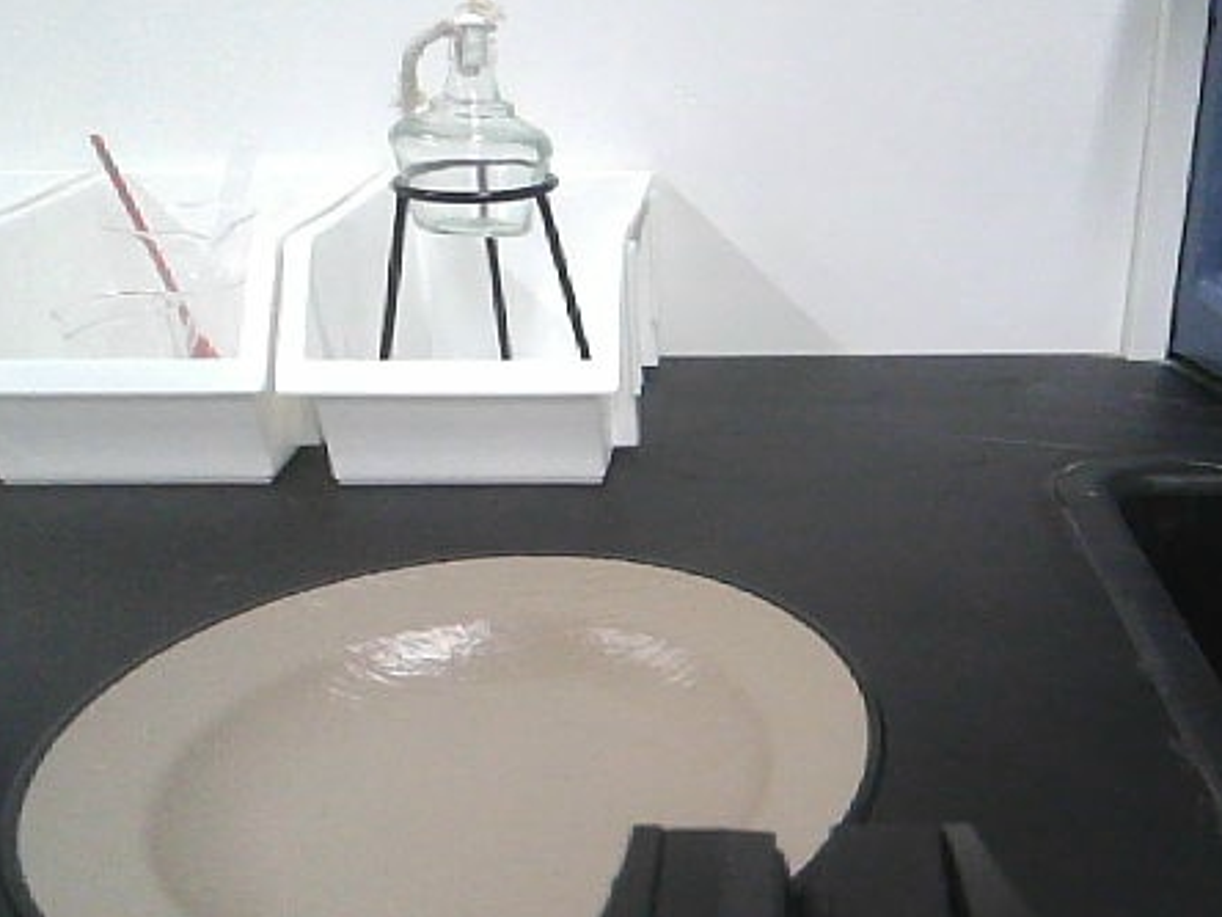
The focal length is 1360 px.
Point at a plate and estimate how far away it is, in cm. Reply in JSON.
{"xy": [425, 780], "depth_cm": 39.8}
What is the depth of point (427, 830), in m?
0.379
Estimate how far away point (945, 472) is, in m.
0.681
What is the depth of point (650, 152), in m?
0.804
